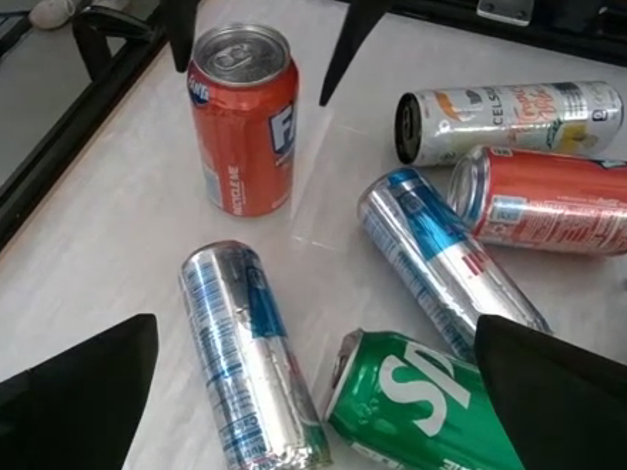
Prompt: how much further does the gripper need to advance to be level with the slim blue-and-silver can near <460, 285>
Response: 14.7 centimetres.

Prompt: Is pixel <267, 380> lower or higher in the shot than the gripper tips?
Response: In the shot, pixel <267, 380> appears lower than the gripper tips.

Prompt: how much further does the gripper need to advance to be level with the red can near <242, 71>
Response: 16.9 centimetres.

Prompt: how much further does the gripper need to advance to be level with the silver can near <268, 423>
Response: 8.1 centimetres.

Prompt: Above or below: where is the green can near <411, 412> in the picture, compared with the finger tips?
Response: The green can near <411, 412> appears below the finger tips in the picture.

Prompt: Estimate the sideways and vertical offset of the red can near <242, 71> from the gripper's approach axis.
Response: Move the gripper 2.6 centimetres left and 6.2 centimetres up.

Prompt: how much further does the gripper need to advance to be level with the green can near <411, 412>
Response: 7.8 centimetres.

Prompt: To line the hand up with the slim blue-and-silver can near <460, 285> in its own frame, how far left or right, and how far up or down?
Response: Shift 9.9 centimetres right and 5.3 centimetres down.

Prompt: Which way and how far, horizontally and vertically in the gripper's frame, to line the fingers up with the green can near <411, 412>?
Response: Shift 5.5 centimetres right and 8.7 centimetres down.

